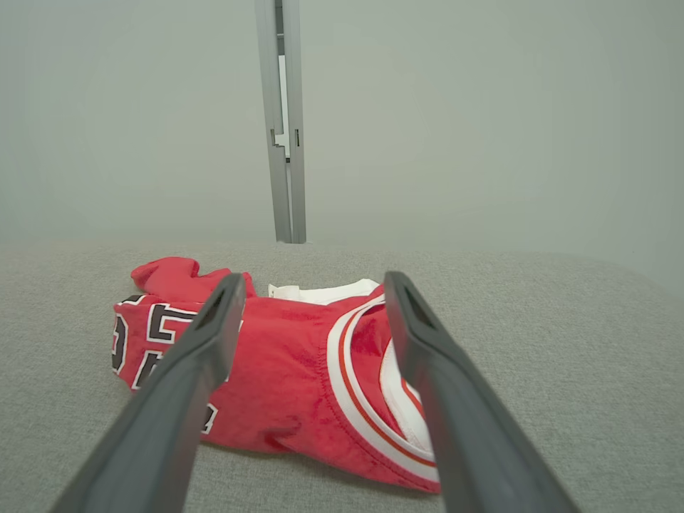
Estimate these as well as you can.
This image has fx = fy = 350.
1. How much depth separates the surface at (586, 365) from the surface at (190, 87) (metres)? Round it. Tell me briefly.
The surface at (190, 87) is farther by 0.40 meters.
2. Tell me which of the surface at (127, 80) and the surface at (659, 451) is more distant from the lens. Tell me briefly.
The farther one is the surface at (127, 80).
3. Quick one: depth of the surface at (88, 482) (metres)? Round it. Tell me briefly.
Roughly 0.05 meters.
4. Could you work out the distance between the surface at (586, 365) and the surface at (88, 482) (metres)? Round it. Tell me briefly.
roughly 0.36 meters
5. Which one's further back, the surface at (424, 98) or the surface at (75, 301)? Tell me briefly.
It's the surface at (424, 98).
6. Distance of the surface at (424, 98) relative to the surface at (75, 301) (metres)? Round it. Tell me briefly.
Looks like 0.68 meters.
